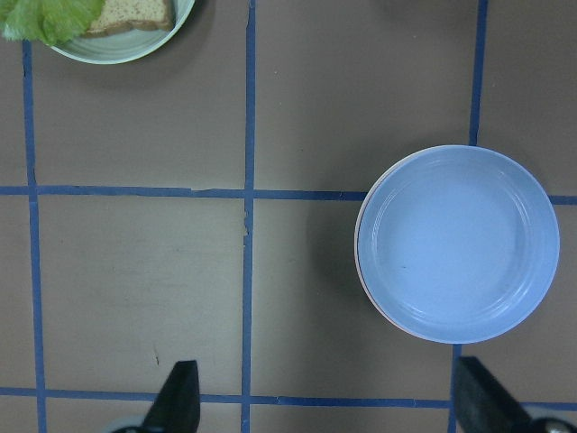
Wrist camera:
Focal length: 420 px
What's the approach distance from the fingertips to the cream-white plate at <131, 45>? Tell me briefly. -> Roughly 30.1 cm ahead of the tips.
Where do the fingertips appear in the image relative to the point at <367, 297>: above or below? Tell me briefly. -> In the image, the fingertips are below the point at <367, 297>.
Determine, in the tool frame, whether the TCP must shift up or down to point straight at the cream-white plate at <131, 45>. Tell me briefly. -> It's up in the gripper's frame.
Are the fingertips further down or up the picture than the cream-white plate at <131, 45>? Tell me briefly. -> In the picture, the fingertips appear further down.
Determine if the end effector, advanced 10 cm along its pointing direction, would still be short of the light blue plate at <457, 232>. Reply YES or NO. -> YES
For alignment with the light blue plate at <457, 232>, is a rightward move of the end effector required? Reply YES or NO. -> YES
